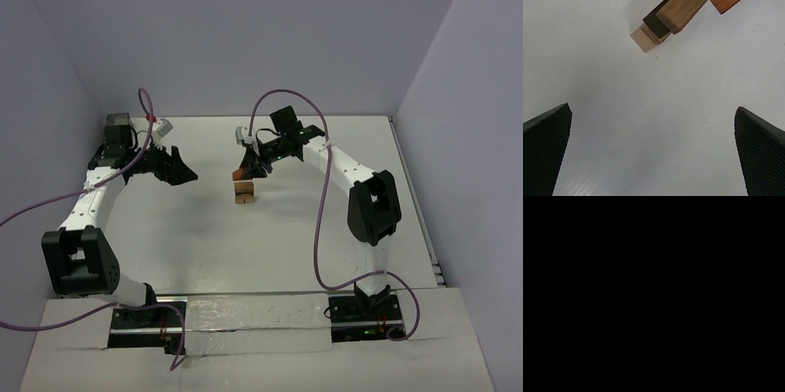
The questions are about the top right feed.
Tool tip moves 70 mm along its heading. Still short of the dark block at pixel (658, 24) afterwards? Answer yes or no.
Yes.
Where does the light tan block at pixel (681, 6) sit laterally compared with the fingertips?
24 mm right, more or less.
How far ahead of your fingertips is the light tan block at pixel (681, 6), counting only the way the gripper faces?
The light tan block at pixel (681, 6): 165 mm.
